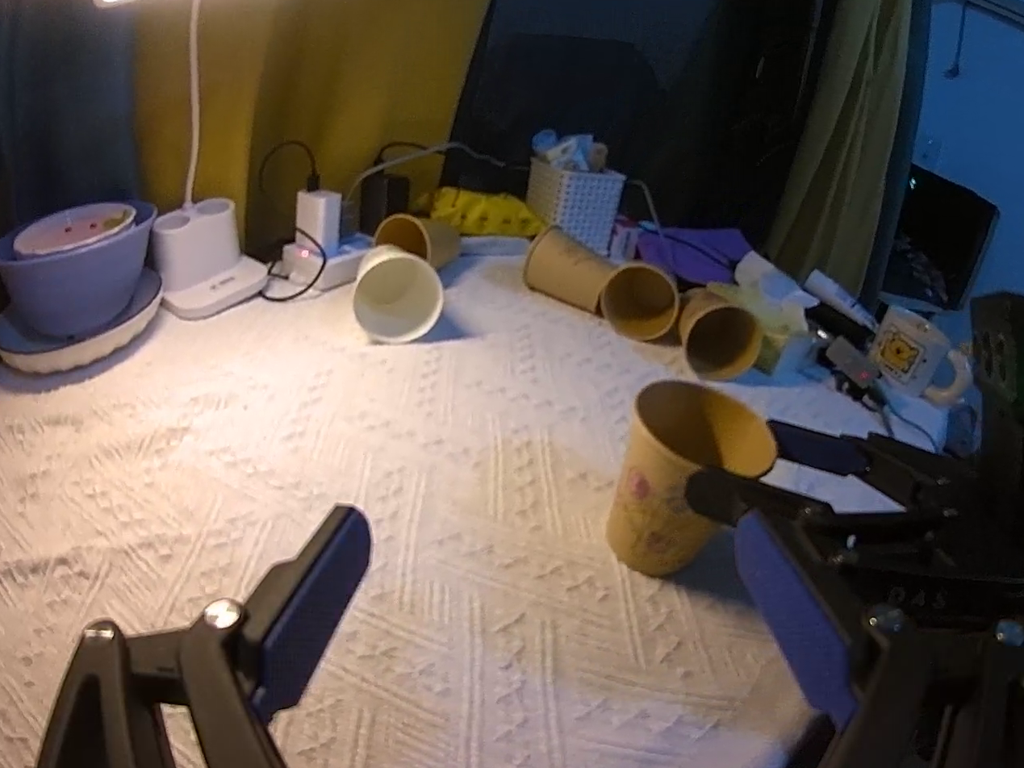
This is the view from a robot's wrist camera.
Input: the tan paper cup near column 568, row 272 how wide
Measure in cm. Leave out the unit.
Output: 6.0
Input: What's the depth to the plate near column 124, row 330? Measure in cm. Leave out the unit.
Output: 26.7
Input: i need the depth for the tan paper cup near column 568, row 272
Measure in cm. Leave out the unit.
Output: 47.3
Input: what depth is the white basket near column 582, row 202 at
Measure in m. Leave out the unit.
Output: 0.591
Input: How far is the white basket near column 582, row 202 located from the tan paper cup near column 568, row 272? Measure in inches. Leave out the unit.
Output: 6.6
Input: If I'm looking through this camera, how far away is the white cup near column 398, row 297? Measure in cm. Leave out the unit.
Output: 36.8
